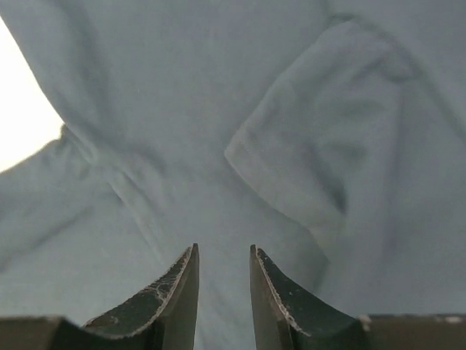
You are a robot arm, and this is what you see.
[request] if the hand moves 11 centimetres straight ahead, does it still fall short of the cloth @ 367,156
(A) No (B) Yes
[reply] A
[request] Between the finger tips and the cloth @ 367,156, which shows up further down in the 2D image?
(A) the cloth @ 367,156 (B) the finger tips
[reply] B
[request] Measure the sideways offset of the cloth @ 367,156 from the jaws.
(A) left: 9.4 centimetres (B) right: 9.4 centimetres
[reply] B
